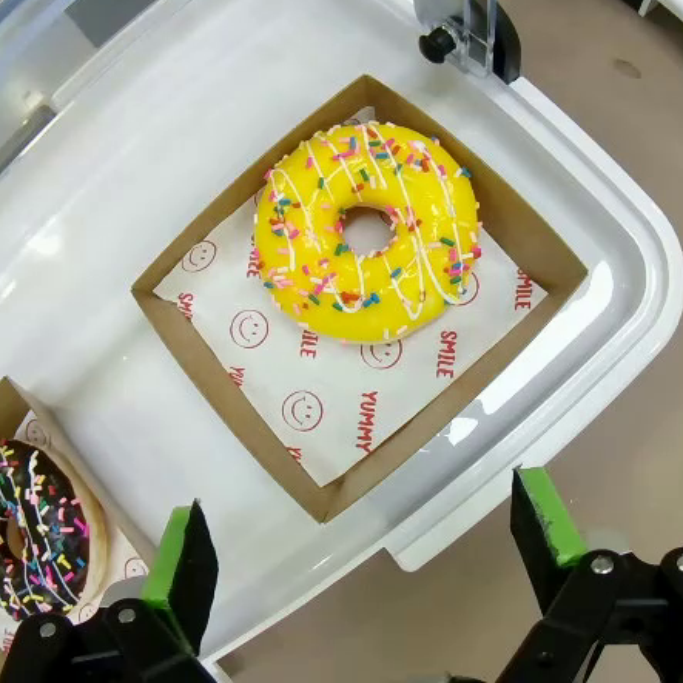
Along the camera's viewing axis, the brown cardboard box seen at [515, 227] is 22.3 centimetres out.
From where the picture was taken, the yellow sprinkled donut is about 21.3 centimetres away.
Measured point to point, the brown cardboard box seen at [515, 227] and the yellow sprinkled donut seen at [369, 298] are 7.1 centimetres apart.
The real-world width of the yellow sprinkled donut is close to 8.9 centimetres.
The real width of the brown cardboard box seen at [515, 227] is roughly 15.1 centimetres.
